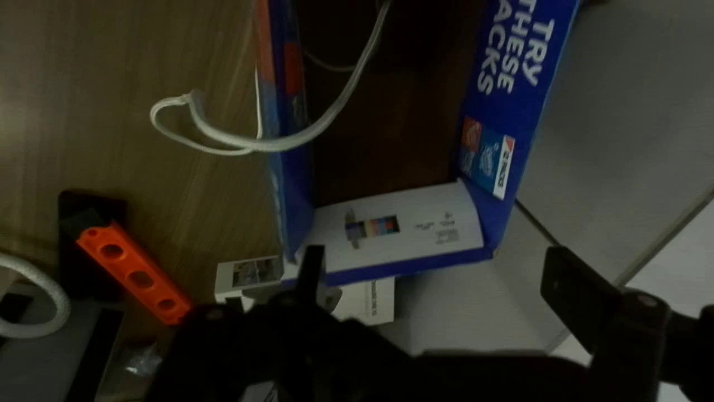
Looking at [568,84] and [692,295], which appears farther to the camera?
[568,84]

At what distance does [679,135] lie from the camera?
1.161ft

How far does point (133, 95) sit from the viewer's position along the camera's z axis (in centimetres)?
41.9

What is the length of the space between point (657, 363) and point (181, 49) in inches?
17.29

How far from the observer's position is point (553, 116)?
0.48 metres

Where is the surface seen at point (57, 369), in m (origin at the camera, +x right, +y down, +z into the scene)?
(-0.328, 0.181, 0.447)

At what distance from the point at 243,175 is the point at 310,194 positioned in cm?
22.3

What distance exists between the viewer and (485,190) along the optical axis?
0.31 m

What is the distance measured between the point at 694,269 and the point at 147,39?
1.687 ft

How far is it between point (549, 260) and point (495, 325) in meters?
0.35

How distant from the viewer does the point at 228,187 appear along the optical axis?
500mm

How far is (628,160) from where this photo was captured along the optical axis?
0.39m

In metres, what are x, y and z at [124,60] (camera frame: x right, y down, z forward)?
(-0.228, -0.140, 0.399)

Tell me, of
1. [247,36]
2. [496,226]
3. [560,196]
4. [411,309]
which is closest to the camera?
[496,226]

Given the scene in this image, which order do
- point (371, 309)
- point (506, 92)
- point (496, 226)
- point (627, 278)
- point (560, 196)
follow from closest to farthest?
point (506, 92)
point (496, 226)
point (627, 278)
point (560, 196)
point (371, 309)

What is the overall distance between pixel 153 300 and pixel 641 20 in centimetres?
65.1

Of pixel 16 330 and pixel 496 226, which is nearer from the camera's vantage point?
pixel 496 226

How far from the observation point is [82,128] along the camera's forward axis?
0.43 meters

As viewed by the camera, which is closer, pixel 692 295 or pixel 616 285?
pixel 692 295

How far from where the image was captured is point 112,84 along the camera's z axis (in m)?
0.41

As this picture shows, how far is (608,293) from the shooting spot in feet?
0.41

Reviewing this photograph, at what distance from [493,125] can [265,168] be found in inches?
11.65

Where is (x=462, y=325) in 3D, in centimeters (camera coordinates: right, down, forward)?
(13.3, 15.8, 52.6)
